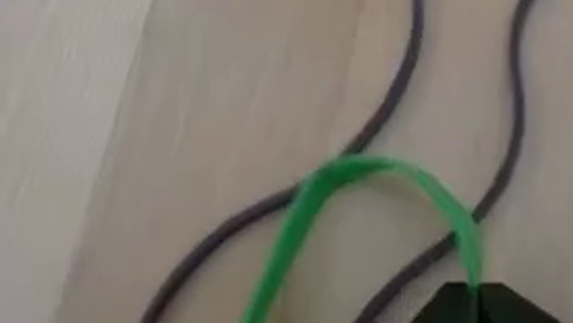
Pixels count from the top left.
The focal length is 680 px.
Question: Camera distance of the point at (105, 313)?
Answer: Roughly 5.2 inches

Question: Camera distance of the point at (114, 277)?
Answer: Roughly 5.2 inches

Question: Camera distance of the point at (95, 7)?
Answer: Roughly 6.1 inches

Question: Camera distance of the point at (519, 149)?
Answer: Roughly 4.4 inches

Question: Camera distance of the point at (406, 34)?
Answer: Roughly 5.0 inches

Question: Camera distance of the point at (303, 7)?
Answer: Roughly 5.4 inches

